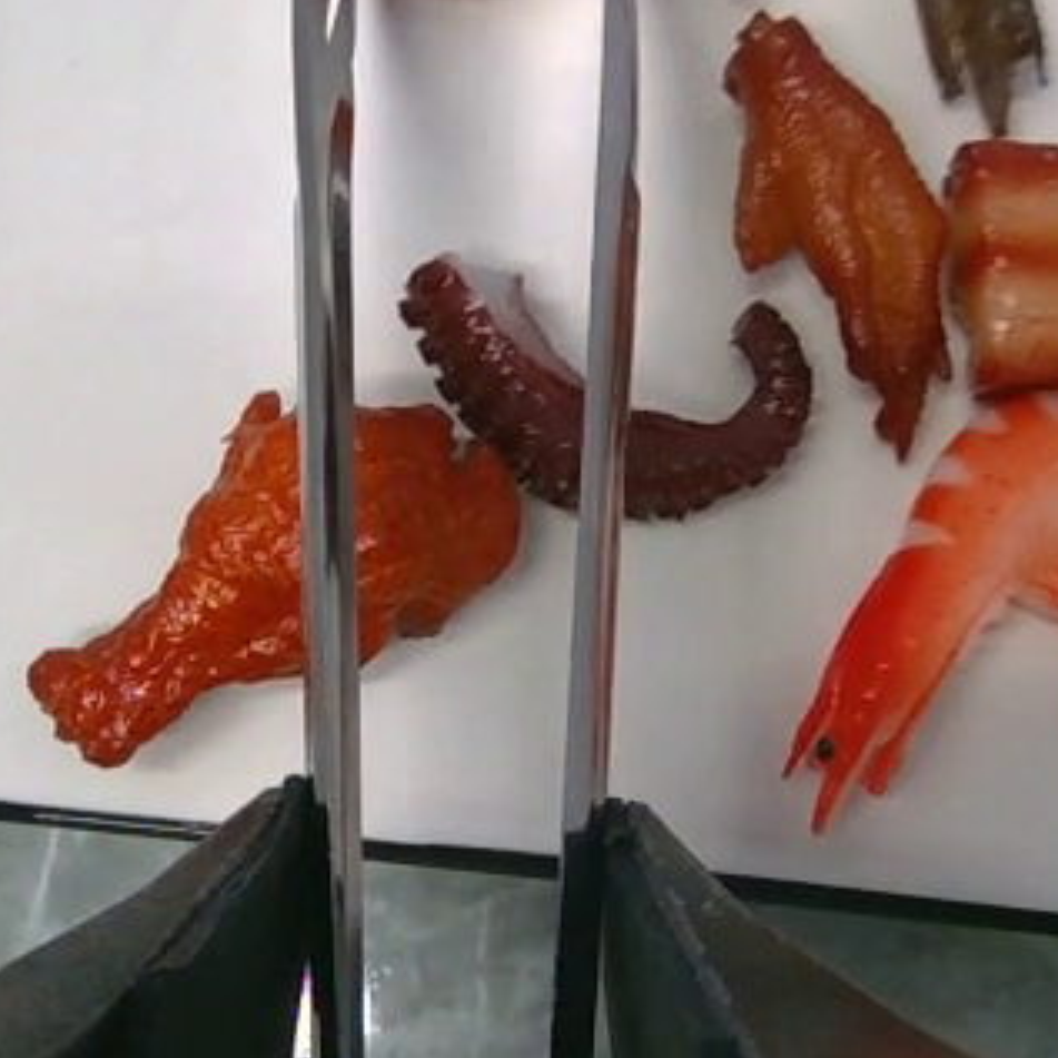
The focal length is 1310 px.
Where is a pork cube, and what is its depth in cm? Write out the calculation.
Location: (1032, 261)
Endpoints: (1024, 145), (1044, 388)
Size in pixels = √((1044 − 1024)² + (388 − 145)²) = 244 px
Real size ≈ 3.3 cm
Depth = focal length × real size / size in pixels = 1310 × 3.3 / 244 = 17.7 cm
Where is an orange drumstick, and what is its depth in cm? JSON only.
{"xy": [198, 612], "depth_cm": 18.0}
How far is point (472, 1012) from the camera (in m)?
0.212
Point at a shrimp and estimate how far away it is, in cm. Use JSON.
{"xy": [1016, 575], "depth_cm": 18.5}
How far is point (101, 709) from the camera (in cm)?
18.2
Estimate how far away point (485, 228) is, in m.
0.198
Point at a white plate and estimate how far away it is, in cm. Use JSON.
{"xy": [115, 195], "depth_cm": 19.8}
